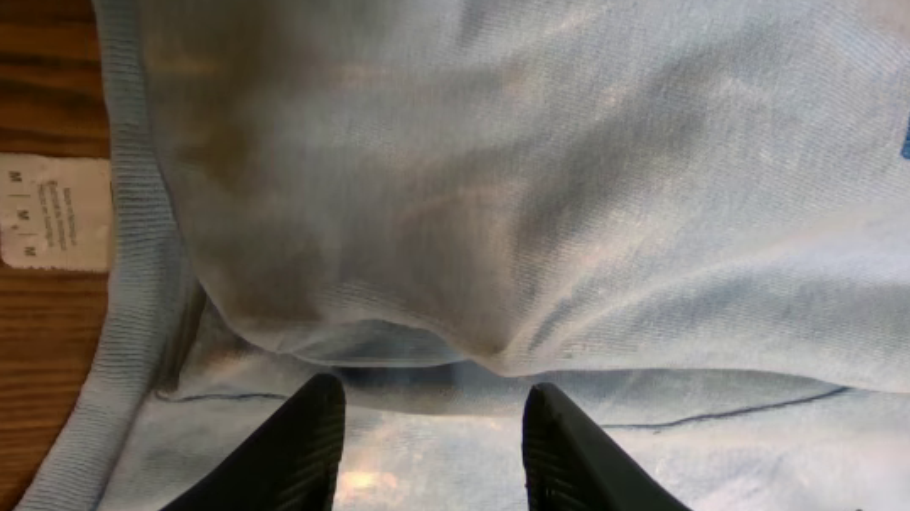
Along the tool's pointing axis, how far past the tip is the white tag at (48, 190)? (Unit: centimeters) Roughly 3.4 cm
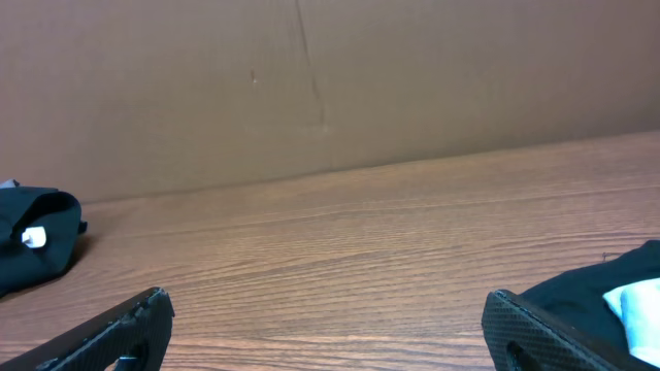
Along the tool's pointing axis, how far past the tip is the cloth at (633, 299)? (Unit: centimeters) Roughly 12.4 cm
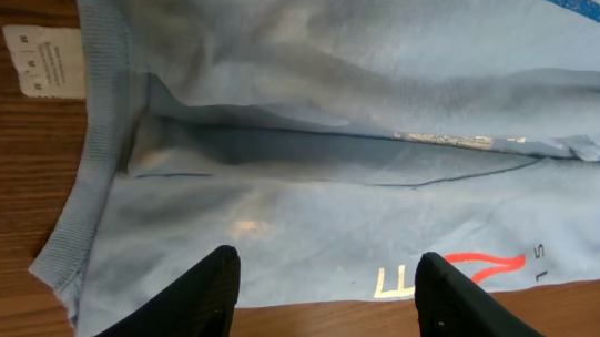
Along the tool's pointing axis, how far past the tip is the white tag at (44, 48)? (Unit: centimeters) Roughly 5.7 cm
